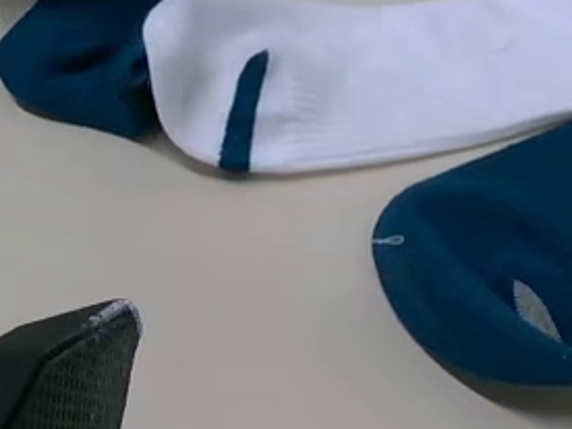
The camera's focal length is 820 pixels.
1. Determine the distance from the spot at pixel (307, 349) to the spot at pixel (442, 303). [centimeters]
about 3.1 cm
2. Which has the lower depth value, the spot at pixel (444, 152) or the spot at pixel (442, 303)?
the spot at pixel (442, 303)
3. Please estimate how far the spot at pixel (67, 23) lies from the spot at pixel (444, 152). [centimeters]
about 12.3 cm
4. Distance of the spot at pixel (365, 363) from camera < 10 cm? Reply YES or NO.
NO
